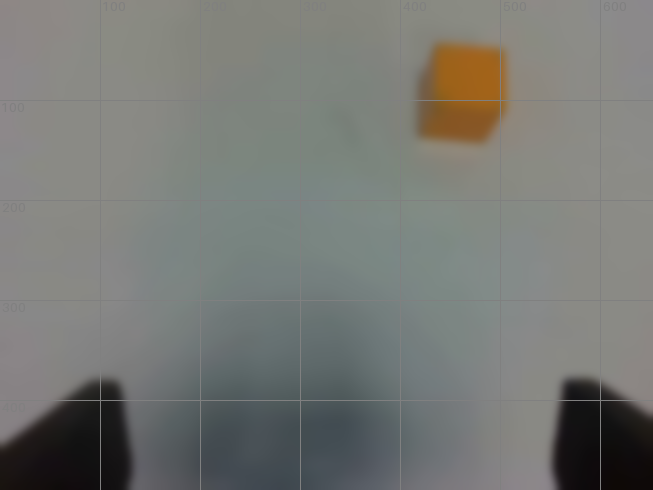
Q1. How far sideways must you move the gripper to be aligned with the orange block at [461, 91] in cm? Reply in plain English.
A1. 7.4 centimeters right to line up with the orange block at [461, 91].

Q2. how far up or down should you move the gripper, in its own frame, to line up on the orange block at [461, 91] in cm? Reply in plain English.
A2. The orange block at [461, 91] is 3.8 centimeters up.

